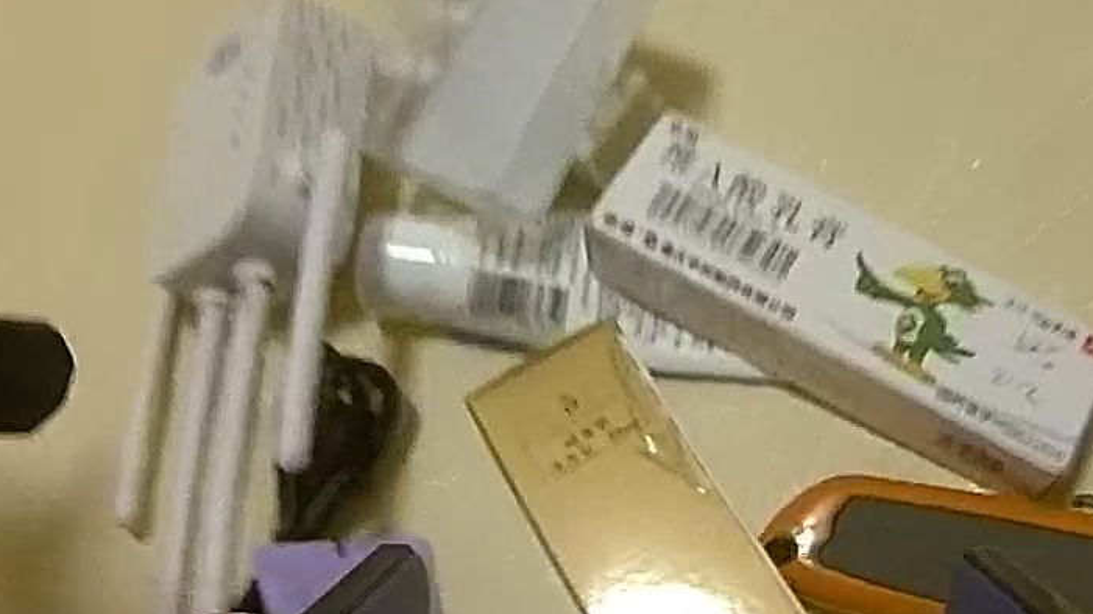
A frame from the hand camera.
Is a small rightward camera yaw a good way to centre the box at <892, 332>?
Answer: Yes
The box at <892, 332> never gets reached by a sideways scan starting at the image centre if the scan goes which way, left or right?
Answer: Left
